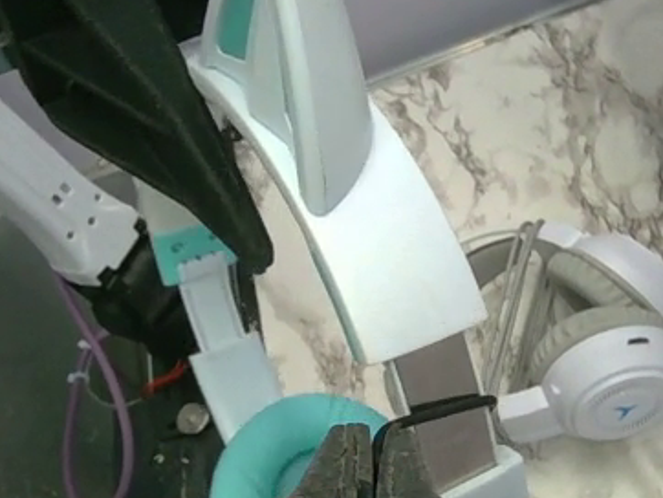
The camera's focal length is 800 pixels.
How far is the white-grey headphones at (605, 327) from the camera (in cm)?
54.6
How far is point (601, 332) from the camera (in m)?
0.510
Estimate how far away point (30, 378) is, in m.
0.757
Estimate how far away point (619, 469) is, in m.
0.566
